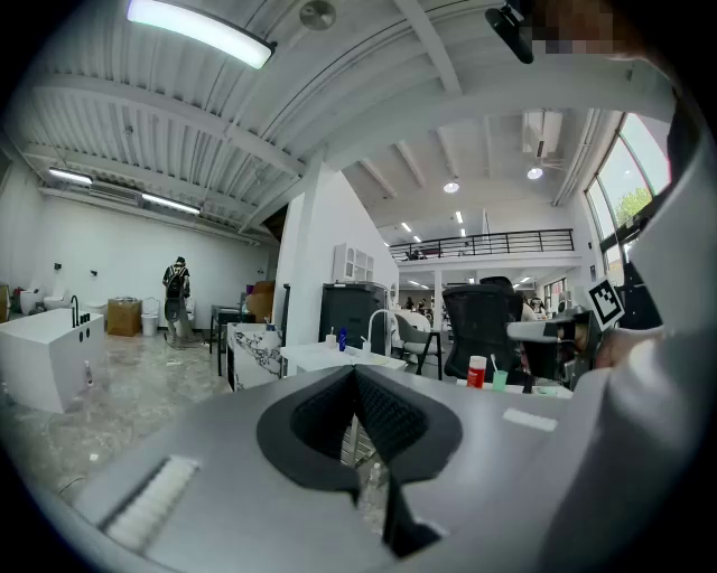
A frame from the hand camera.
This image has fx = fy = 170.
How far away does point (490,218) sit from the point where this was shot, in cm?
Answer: 557.9 centimetres
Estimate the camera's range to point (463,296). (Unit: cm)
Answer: 94.0 centimetres
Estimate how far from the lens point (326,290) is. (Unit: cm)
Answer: 170.3 centimetres
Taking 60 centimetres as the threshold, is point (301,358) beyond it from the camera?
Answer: yes
